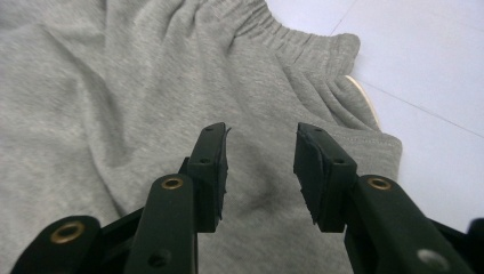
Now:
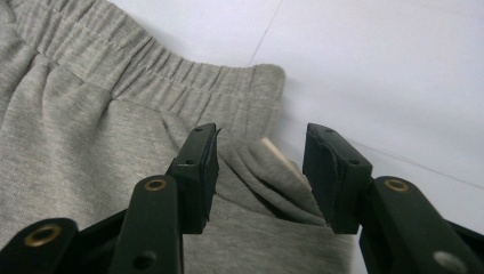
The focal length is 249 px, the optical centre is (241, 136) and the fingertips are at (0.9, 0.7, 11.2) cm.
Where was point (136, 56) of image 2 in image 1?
[255, 13]
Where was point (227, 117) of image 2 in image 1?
[316, 63]
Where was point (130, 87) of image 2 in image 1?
[248, 32]
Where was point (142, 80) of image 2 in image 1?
[255, 30]
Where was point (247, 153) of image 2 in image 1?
[332, 82]
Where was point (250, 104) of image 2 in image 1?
[334, 57]
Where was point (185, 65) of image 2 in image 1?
[283, 29]
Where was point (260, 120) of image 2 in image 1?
[342, 66]
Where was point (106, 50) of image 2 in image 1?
[239, 3]
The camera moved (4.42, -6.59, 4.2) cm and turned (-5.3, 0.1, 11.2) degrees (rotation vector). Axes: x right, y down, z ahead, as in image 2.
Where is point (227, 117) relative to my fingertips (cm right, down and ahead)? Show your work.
Same point in image 1: (316, 63)
Lens distortion: small
Without the rotation = (316, 63) rotated by (5.3, -0.1, -11.2) degrees = (300, 24)
Parallax in y = 24 - 117 = -93 px
Pixels from centre = 24 - 136 = -112 px
Depth = (focal length * move down - pixels from centre * move ahead) / parallax = (249 * (-6.59) - (-112) * 4.2) / (-93) = (-1640.91 - (-470.4)) / (-93) = -1170.51 / (-93) = 12.6 cm
Right of the camera = (x - centre x) * depth / focal length = (227 - 241) * 12.6 / 249 = -0.7 cm
Down from the camera = (y - centre y) * depth / focal length = (117 - 136) * 12.6 / 249 = -1.0 cm
Offset = (right, down, depth) - fingertips = (-0.7, -1.0, 12.6) - (0.9, 0.7, 11.2) = (-1.6, -1.7, 1.4) cm
Between the fingers? no
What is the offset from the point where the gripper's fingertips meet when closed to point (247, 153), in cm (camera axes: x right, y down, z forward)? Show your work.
Same point in image 1: (332, 82)
Lens distortion: small
Without the rotation = (332, 82) rotated by (5.3, -0.1, -11.2) degrees = (319, 40)
Parallax in y = 40 - 153 = -113 px
Pixels from centre = 40 - 136 = -96 px
Depth = (focal length * move down - pixels from centre * move ahead) / parallax = (249 * (-6.59) - (-96) * 4.2) / (-113) = (-1640.91 - (-403.2)) / (-113) = -1237.71 / (-113) = 11.0 cm
Right of the camera = (x - centre x) * depth / focal length = (247 - 241) * 11.0 / 249 = 0.3 cm
Down from the camera = (y - centre y) * depth / focal length = (153 - 136) * 11.0 / 249 = 0.8 cm
Offset = (right, down, depth) - fingertips = (0.3, 0.8, 11.0) - (0.9, 0.7, 11.2) = (-0.6, 0.1, -0.2) cm
Between the fingers? yes
